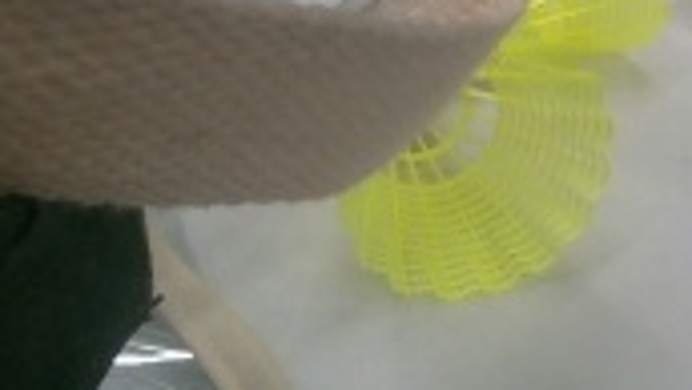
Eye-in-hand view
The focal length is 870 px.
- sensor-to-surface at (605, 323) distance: 19.8 cm
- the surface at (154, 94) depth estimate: 7.0 cm
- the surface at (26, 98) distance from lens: 6.6 cm
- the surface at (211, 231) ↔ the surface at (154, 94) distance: 14.2 cm
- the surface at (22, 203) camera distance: 7.4 cm
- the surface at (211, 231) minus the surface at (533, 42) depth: -5.6 cm
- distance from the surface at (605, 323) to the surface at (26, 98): 16.0 cm
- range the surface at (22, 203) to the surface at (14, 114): 1.0 cm
